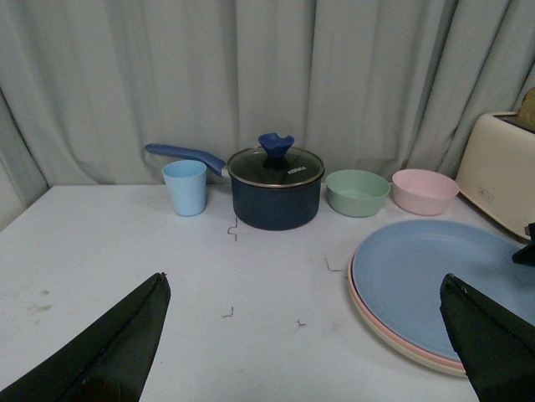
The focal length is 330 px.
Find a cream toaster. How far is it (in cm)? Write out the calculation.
Pixel: (501, 172)
Endpoints: (495, 112), (495, 220)
Size in pixels = 220 - 112 = 108 px
Physical size: about 20.0 cm
Depth = focal length * physical size / size in pixels = 330 * 20.0 / 108 = 61.1 cm
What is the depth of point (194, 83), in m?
0.568
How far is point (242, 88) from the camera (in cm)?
57.4
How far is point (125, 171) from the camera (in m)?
0.672
